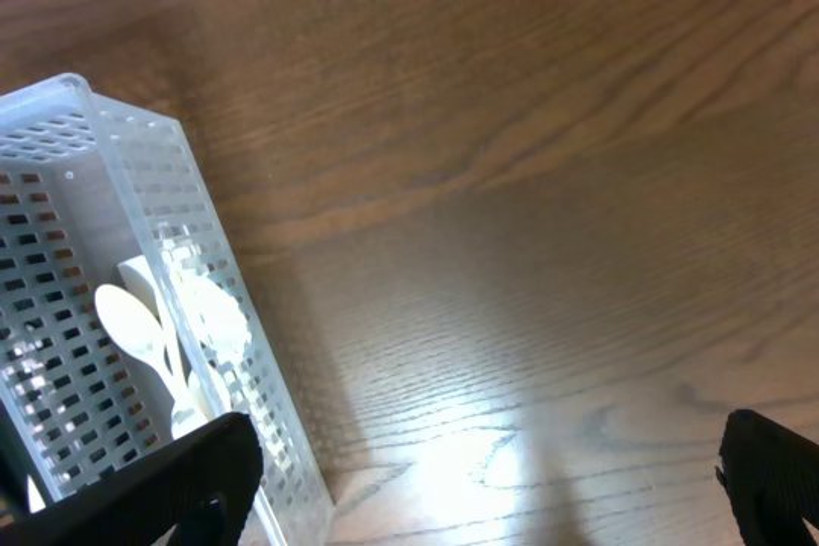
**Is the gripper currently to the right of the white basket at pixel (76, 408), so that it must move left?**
yes

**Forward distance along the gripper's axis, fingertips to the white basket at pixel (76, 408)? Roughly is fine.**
Around 7in forward.

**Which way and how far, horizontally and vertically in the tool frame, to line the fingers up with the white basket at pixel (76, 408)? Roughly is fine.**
Move 10in left and 6in down.

